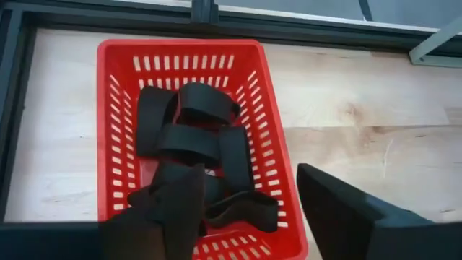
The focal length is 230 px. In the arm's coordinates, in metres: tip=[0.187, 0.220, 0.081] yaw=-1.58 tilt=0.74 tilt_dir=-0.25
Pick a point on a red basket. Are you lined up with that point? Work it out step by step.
Red basket: at (224, 63)
Going straight down, the gripper lands at: (227, 189)
Gap right in the picture ≈ -0.007 m
Gap up in the picture ≈ 0.097 m
Picture right, in the arm's axes = (cos(yaw), sin(yaw)) = (cos(-1.58), sin(-1.58)) = (-0.009, -1.000)
Picture up, in the arm's axes = (-sin(yaw), cos(yaw)) = (1.000, -0.009)
Move = gap right × picture right + gap up × picture up = -0.007 × (-0.009, -1.000) + 0.097 × (1.000, -0.009) = (0.097, 0.006) m
Goal = tip + move = (0.187, 0.220) + (0.097, 0.006) = (0.284, 0.226) m
Length of the move = √(0.097² + 0.006²) = 0.097 m
Lined up (within 0.02 m)? 0.097 ≥ 0.02, so no
